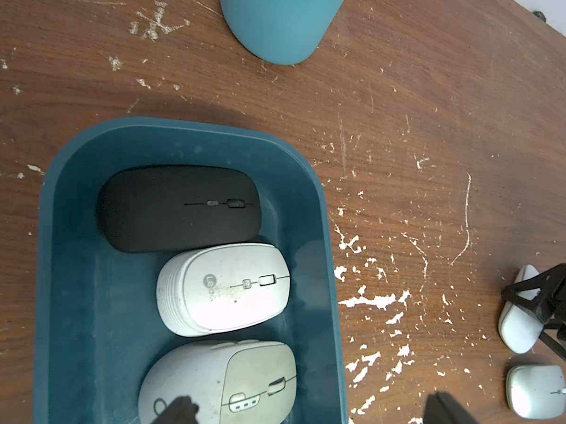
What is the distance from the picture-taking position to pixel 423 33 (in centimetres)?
41.4

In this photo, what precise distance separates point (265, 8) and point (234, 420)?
10.92 inches

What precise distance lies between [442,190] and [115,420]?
1.233 feet

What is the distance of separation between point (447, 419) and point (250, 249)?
172 millimetres

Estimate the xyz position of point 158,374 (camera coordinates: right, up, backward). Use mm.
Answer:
(-79, -98, -203)

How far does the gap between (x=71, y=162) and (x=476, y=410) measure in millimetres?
426

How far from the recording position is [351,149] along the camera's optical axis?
0.329m

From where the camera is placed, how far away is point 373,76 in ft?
1.190

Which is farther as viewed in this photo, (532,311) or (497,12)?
(497,12)

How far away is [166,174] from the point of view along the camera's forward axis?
8.82 inches

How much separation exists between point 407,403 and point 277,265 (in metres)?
0.194

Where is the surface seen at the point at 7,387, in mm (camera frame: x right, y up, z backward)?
(-162, -98, -193)

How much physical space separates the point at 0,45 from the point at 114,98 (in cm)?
7.0

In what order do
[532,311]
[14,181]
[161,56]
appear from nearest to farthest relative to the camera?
1. [14,181]
2. [161,56]
3. [532,311]

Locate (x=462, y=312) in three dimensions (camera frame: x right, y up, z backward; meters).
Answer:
(0.207, -0.109, -0.344)

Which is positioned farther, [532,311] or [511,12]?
[511,12]

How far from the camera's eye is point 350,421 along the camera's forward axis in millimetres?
269

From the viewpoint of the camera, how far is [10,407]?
0.191 m

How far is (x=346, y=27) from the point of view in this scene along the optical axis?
36.0 centimetres

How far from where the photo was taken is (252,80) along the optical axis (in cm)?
30.0

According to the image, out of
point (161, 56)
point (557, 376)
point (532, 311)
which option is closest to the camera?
point (161, 56)

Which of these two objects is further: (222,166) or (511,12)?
(511,12)

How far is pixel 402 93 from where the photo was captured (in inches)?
14.80
